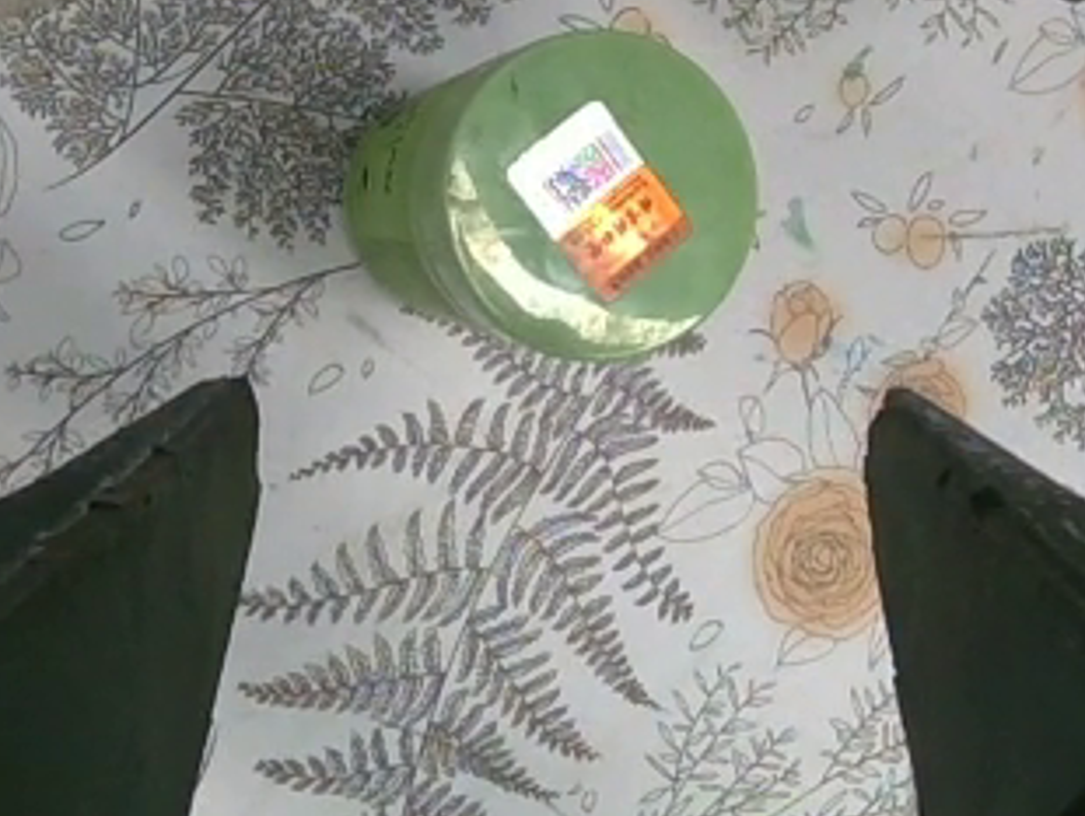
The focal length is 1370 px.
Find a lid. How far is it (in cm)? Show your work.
Position in the image: (603, 159)
Edges: (581, 358), (618, 31)
Span in pixels = sqrt((618 - 581)^2 + (358 - 31)^2) = 329 px
Real span ≈ 4.8 cm
Depth = focal length * real span / span in pixels = 1370 * 4.8 / 329 = 20.0 cm
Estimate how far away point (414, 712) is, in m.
0.303
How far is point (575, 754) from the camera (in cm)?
31.4
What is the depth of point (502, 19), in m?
0.305
